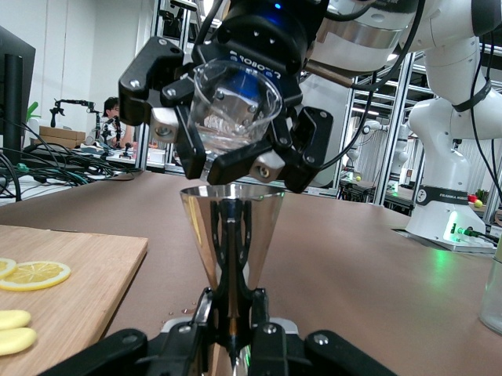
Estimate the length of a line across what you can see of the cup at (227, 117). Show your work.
Physical size ≈ 5.7 cm
Opposite edges: (194, 72), (247, 144)
Size in pixels = √((247 − 194)² + (144 − 72)²) = 89 px
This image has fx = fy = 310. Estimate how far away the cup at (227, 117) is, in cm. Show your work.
Distance from the camera = focal length × physical size ÷ size in pixels = 310 × 5.7 ÷ 89 = 19.9 cm
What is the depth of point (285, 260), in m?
0.504
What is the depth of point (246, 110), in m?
0.200
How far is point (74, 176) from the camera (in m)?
0.885
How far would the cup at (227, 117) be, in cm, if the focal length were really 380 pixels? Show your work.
Distance from the camera = focal length × physical size ÷ size in pixels = 380 × 5.7 ÷ 89 = 24.3 cm
